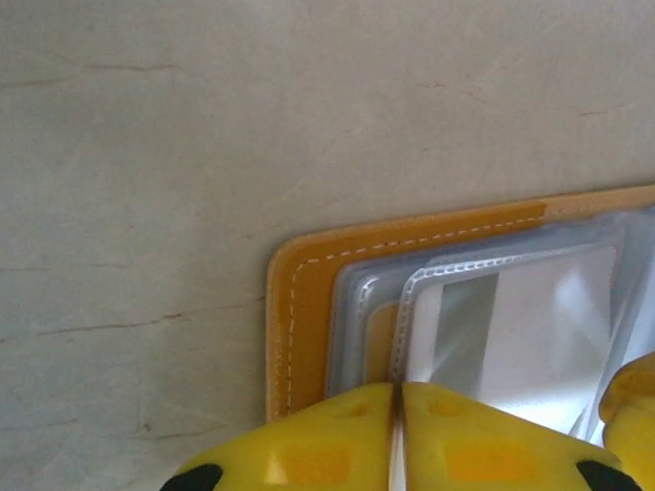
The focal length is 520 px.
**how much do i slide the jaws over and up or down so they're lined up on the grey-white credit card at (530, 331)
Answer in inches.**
1 inch to the right / 0 inches up

